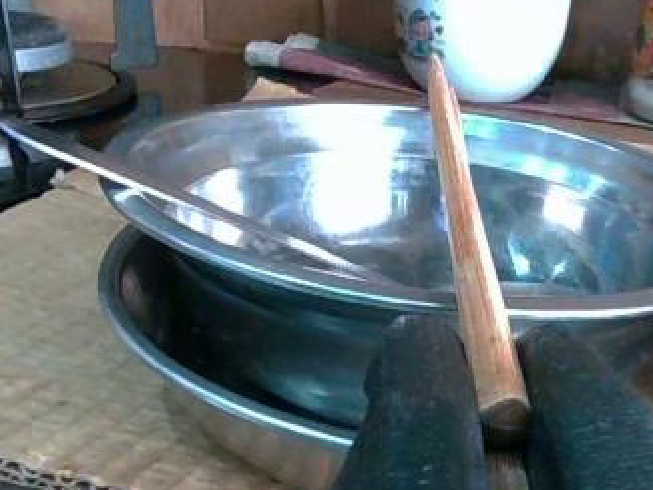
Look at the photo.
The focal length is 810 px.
(1) Estimate the distance between the camera and the point at (327, 234). Measure in mm.
Solution: around 244 mm
(2) Where along the depth axis is the point at (331, 148), counting from the camera (mm)?
Solution: around 253 mm
(3) Depth of the point at (630, 72) minus depth of the point at (128, 158) (mm)?
Solution: around 341 mm
(4) how far is the point at (454, 473) from the point at (4, 319) in real life
Measure in mm.
Solution: around 189 mm
